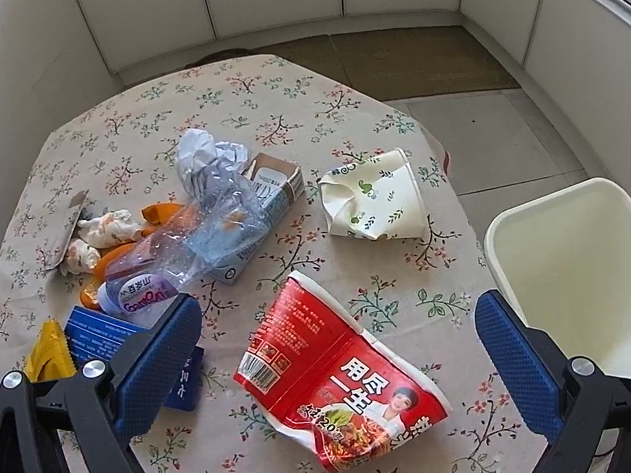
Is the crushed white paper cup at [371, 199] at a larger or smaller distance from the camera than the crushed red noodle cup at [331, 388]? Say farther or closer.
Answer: farther
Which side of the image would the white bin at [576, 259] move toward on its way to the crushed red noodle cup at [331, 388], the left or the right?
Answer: left
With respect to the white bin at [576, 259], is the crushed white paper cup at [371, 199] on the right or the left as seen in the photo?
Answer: left
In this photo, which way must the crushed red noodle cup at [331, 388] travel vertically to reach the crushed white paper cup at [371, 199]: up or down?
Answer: up
